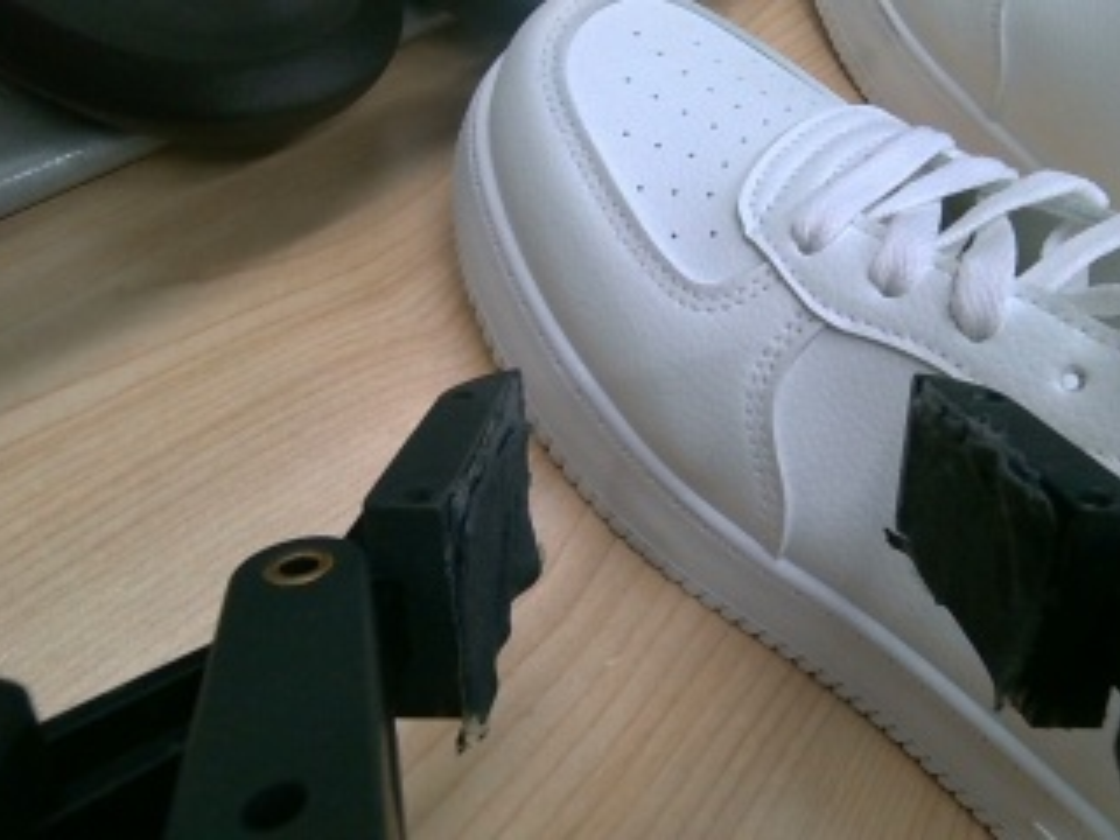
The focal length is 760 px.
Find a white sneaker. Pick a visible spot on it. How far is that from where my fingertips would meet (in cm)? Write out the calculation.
Where the fingertips would meet: pixel (708, 433), depth: about 11.2 cm
White sneaker: pixel (719, 274), depth: about 14.2 cm
Forward = object depth - fingertip depth = 14.2 - 11.2 = 3.0 cm
Right of the fingertips: about 0.5 cm
Down from the fingertips: about -2.9 cm
Straight-line distance = sqrt(forward^2 + right^2 + down^2) = sqrt(3.0^2 + 0.5^2 + (-2.9)^2) = 4.2 cm
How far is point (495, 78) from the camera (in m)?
0.169
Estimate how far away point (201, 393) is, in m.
0.159
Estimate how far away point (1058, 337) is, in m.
0.120
